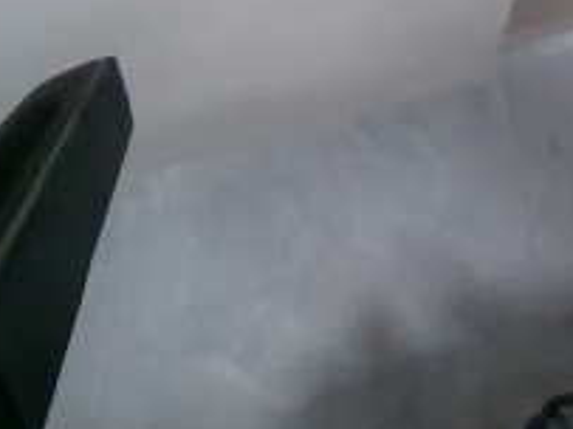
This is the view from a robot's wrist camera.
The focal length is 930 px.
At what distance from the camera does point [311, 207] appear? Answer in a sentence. I'd say 29.4 inches.
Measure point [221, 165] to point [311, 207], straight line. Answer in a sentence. The distance is about 3.1 inches.
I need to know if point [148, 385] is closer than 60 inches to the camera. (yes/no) yes
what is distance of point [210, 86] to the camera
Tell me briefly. Close to 19.8 inches.
